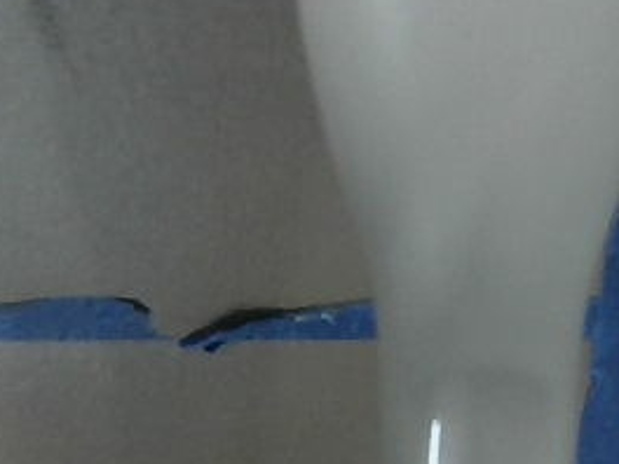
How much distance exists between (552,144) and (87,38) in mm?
79

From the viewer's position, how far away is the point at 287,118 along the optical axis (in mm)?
170

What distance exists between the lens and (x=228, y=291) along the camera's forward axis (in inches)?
7.52

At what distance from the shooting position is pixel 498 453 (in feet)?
0.417

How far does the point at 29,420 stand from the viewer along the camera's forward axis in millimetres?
212

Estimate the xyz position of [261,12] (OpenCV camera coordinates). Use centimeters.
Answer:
(-0.7, -3.2, 15.9)

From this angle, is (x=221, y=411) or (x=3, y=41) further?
(x=221, y=411)

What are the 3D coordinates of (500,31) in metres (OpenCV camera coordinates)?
(0.019, -0.020, 0.105)

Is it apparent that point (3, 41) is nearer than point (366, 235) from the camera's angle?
No

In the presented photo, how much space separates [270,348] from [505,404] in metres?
0.079

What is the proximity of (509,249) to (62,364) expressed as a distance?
0.109m

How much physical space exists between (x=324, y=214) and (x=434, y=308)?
63mm

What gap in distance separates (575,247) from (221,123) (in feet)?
0.226

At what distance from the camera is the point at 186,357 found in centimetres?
20.1

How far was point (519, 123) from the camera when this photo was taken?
112mm

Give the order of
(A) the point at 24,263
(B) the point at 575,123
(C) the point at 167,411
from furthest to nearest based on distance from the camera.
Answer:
(C) the point at 167,411 > (A) the point at 24,263 > (B) the point at 575,123

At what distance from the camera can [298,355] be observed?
0.200 metres

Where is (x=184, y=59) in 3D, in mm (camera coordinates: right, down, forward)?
(-19, -26, 164)

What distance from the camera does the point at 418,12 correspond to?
0.345 feet

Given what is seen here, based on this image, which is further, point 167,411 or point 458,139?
point 167,411

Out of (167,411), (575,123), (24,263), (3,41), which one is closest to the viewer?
(575,123)

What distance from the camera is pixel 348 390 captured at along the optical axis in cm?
20.4
